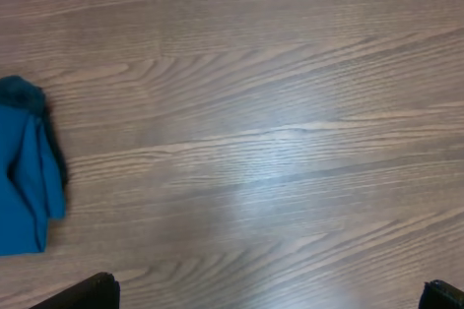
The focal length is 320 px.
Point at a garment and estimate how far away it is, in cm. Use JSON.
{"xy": [11, 175], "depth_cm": 34.1}
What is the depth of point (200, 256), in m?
0.442
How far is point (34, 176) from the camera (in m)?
0.358
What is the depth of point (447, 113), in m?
0.502
